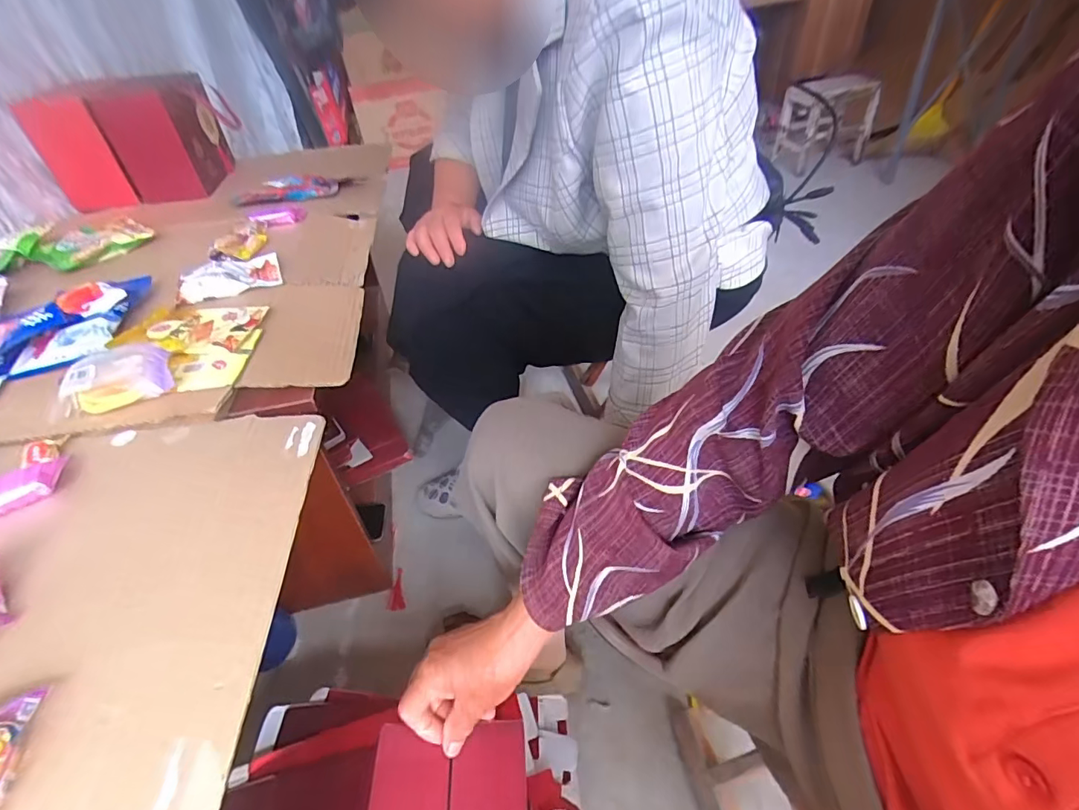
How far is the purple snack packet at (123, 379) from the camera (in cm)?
51.3
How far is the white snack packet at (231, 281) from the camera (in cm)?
67.5
